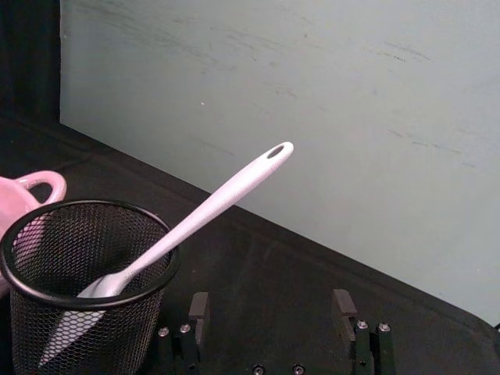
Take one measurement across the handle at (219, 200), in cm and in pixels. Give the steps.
Physical size ≈ 13.0 cm
Opposite edges: (125, 277), (291, 143)
Apparent size = √((291 − 125)² + (277 − 143)²) = 213 px
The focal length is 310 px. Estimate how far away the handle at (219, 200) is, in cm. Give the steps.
Distance from the camera = focal length × physical size ÷ apparent size = 310 × 13.0 ÷ 213 = 18.9 cm
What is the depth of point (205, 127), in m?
0.765
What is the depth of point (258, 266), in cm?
36.5
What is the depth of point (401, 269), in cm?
75.3
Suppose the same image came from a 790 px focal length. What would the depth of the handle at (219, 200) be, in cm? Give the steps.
Distance from the camera = focal length × physical size ÷ apparent size = 790 × 13.0 ÷ 213 = 48.2 cm
